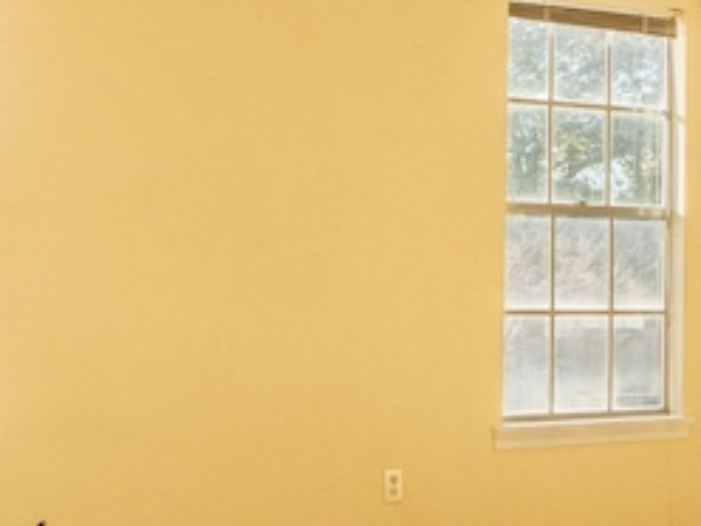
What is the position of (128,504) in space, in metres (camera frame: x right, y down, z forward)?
(-0.69, 0.76, 4.02)

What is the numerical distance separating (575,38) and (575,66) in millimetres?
107

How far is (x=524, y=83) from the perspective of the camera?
183 inches

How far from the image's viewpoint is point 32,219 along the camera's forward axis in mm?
3920

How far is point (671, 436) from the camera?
4.79m

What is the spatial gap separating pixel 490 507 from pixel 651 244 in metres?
1.23

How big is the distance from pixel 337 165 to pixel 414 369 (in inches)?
29.6

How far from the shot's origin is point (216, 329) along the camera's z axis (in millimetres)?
4128

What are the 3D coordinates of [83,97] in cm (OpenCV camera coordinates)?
(-81, -50, 399)

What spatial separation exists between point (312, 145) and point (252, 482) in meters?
1.13

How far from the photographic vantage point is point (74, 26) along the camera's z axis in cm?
399

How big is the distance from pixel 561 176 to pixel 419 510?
53.1 inches

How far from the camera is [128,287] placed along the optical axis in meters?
4.03

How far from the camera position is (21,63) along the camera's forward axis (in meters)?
3.93

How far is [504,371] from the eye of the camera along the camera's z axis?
180 inches

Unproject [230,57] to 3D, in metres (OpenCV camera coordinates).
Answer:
(-0.38, -0.66, 4.16)

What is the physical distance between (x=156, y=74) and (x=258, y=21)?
389mm

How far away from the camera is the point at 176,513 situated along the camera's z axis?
4070 mm
